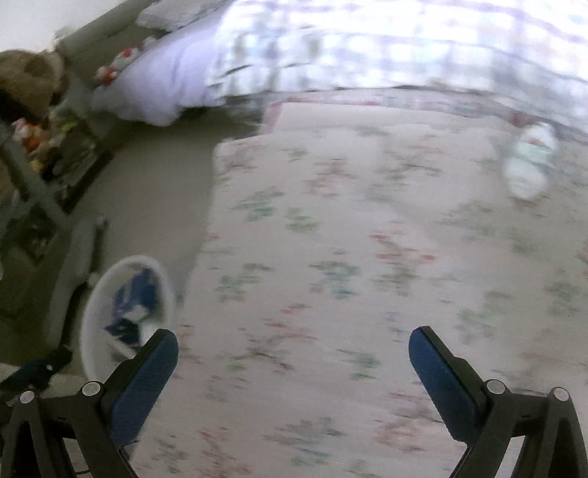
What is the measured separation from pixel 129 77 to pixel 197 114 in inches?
17.38

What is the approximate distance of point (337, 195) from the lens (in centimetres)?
22.5

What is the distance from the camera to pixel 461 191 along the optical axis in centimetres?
18.8

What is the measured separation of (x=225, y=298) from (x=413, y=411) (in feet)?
0.565

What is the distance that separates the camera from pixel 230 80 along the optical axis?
37.3 cm

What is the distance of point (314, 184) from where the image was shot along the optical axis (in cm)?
23.9

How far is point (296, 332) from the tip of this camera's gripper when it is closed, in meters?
0.058

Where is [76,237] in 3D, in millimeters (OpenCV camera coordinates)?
(-910, -40, 782)

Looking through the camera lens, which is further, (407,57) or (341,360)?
(407,57)

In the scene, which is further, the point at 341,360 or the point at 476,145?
the point at 476,145

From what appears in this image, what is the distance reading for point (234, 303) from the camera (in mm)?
207

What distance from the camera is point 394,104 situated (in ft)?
0.834

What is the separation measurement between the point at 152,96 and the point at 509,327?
3.569 ft

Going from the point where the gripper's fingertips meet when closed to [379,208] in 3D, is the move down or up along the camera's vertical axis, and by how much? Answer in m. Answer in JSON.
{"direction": "up", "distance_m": 0.069}

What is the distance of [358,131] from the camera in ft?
0.823

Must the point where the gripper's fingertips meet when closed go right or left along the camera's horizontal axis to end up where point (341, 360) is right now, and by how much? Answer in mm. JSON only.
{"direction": "right", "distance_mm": 31}

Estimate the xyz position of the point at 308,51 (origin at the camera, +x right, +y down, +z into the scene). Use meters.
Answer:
(0.019, -0.265, 0.276)

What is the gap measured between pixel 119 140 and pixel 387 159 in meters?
1.672

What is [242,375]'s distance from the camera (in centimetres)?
17.6

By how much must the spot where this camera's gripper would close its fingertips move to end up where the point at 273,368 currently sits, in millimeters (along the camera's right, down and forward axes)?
(-16, 52, 43)

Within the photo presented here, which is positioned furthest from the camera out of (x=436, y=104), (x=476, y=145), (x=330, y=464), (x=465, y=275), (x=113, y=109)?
(x=113, y=109)

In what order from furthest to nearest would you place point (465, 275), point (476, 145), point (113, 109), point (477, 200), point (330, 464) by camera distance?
point (113, 109) > point (476, 145) > point (477, 200) > point (465, 275) > point (330, 464)

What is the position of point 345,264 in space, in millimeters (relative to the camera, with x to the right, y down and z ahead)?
(39, 13, 194)

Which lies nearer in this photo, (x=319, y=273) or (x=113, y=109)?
(x=319, y=273)

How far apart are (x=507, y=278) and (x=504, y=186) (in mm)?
91

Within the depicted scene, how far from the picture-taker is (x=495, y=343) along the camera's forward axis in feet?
0.421

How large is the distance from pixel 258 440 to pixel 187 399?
0.234 ft
